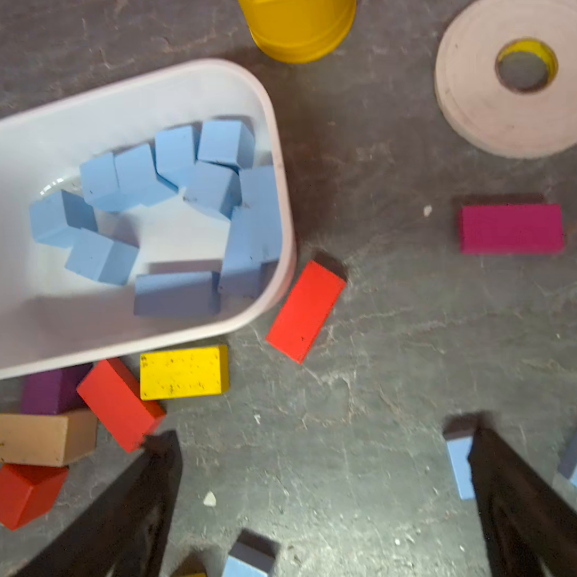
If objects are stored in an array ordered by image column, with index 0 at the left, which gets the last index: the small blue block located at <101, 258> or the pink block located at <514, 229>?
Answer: The pink block.
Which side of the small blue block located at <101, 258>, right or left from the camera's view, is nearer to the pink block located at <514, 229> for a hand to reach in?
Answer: Right.
